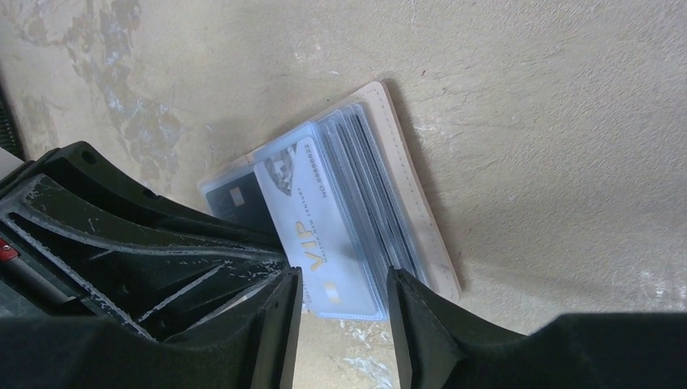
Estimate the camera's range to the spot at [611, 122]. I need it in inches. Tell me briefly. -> Approximately 4.6 inches.
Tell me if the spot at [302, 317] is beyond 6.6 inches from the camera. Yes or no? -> yes
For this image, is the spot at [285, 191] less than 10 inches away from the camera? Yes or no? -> yes
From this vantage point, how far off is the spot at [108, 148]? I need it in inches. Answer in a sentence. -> That's 12.2 inches.
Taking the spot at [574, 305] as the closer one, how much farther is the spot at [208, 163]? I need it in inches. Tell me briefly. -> About 4.0 inches.
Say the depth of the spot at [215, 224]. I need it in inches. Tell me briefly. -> Approximately 7.4 inches.
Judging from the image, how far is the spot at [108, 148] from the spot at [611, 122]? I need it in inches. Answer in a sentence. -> The distance is about 14.2 inches.
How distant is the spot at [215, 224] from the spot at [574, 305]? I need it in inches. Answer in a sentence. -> The distance is about 6.7 inches.
